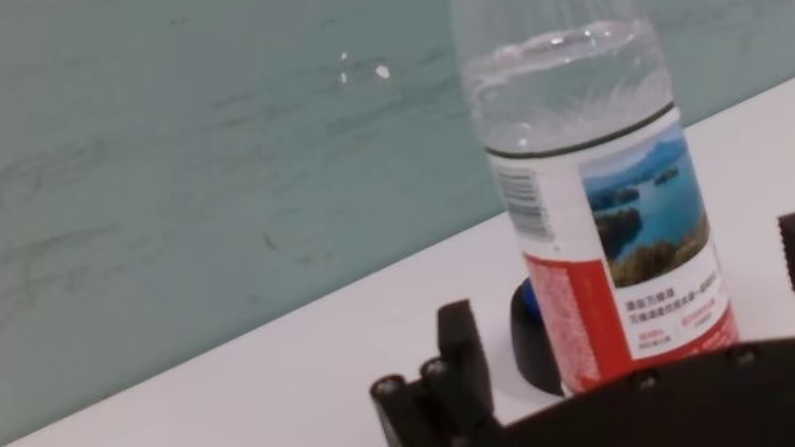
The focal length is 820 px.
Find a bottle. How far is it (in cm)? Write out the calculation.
Location: (584, 133)
Edges: (470, 117), (662, 56)
Size in the image = √((662 − 470)² + (117 − 56)²) = 201 px
Physical size ≈ 6.2 cm
Distance from the camera = focal length × physical size / size in the image = 820 × 6.2 / 201 = 25.3 cm
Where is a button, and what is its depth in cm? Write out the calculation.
Location: (532, 331)
Edges: (513, 293), (545, 391)
Size in the image = √((545 − 513)² + (391 − 293)²) = 103 px
Physical size ≈ 4.5 cm
Distance from the camera = focal length × physical size / size in the image = 820 × 4.5 / 103 = 35.8 cm
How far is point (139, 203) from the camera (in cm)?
48.6
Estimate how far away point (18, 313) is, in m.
0.465
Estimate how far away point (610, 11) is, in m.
0.242
